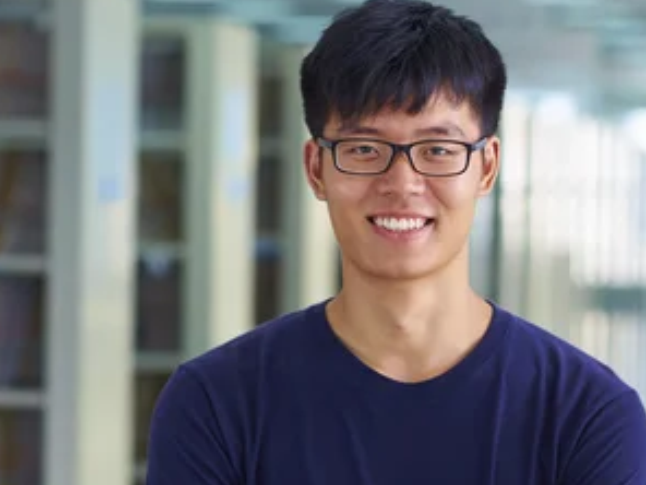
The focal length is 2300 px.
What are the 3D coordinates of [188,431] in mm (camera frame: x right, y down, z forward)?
(-119, 167, 2033)

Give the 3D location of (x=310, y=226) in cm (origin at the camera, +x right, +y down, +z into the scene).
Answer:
(-5, -6, 884)

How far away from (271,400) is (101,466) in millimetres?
4420

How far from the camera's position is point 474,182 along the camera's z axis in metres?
2.02

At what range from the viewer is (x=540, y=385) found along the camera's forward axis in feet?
6.61

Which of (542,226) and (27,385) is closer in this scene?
(27,385)

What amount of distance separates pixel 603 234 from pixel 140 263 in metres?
4.11

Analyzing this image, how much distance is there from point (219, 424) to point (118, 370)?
447 centimetres

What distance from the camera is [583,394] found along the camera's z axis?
6.63 ft

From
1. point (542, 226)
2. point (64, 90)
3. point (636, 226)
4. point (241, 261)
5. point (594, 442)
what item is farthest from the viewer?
point (636, 226)

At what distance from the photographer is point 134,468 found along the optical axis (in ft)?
24.5

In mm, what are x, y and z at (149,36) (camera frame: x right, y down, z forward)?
(-562, -668, 7498)

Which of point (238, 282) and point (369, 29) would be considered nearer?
point (369, 29)

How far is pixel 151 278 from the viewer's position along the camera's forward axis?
300 inches

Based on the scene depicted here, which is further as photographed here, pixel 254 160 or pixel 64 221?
pixel 254 160

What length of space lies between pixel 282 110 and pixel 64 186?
8.71 feet

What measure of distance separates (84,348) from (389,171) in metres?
4.32

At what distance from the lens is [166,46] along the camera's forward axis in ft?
24.7

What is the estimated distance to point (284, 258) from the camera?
886 centimetres

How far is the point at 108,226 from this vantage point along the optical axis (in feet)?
20.9

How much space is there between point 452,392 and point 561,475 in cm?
12

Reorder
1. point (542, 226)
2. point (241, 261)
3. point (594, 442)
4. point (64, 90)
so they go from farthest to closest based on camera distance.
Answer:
point (542, 226)
point (241, 261)
point (64, 90)
point (594, 442)

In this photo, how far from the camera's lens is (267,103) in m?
8.78
